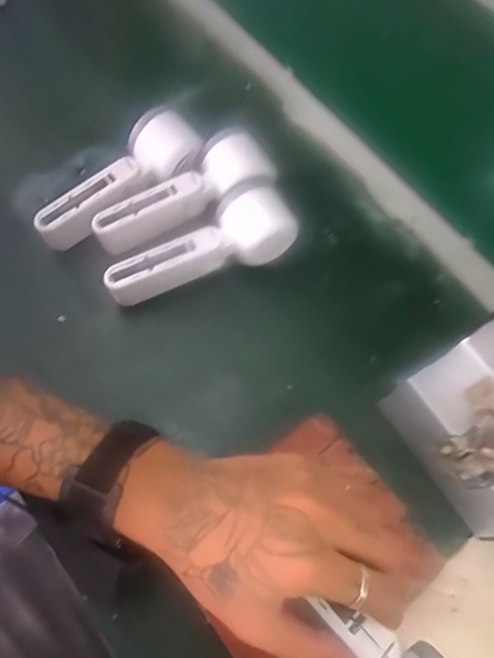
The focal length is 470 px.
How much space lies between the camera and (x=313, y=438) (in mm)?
337

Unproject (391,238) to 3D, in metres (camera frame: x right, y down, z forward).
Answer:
(0.138, -0.086, 0.447)

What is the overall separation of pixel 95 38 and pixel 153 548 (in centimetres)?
73.2

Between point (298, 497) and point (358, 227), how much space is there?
0.912 ft

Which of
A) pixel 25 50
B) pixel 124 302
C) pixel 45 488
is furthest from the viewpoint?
pixel 25 50

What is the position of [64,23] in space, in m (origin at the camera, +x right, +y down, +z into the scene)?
(-0.250, -0.419, 0.645)

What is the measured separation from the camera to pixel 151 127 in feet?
1.376

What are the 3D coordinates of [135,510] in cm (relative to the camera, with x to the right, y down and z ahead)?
(-6.2, 10.0, 26.1)

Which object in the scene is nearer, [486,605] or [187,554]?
[187,554]

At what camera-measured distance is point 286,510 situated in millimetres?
248

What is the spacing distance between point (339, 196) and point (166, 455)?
0.957 ft

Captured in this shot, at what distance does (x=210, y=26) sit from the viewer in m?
0.516

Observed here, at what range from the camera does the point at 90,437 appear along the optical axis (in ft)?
0.923

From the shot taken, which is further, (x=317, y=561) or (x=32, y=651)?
(x=32, y=651)

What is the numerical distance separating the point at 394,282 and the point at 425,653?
11.24 inches

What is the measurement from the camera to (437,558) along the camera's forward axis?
0.313m

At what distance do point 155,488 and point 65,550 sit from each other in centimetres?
15.5

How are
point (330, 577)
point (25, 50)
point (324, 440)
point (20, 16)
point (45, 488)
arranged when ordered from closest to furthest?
point (330, 577) → point (45, 488) → point (324, 440) → point (20, 16) → point (25, 50)

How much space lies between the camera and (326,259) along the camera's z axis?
43.7cm

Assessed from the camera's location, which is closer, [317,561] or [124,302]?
[317,561]

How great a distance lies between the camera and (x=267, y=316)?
42.3cm

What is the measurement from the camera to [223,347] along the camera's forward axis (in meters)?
0.413

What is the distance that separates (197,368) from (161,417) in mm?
53
